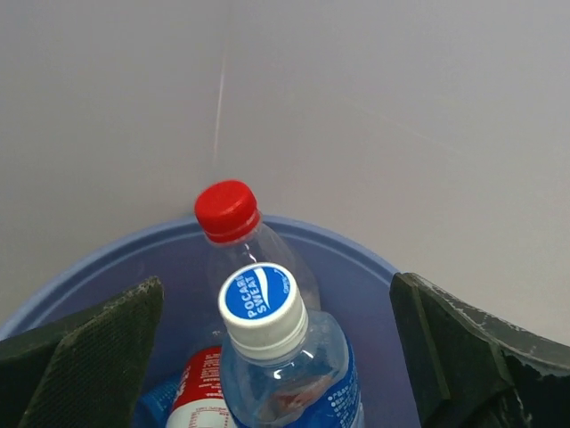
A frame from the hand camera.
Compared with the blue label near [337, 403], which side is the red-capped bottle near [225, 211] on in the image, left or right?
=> left
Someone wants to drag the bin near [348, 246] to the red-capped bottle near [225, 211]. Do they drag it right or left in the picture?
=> left
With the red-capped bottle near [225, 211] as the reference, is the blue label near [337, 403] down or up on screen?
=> down
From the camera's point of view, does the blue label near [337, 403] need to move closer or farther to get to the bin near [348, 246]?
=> farther
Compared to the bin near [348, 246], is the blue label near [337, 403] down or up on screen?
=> down
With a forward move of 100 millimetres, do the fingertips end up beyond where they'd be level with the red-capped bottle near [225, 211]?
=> yes
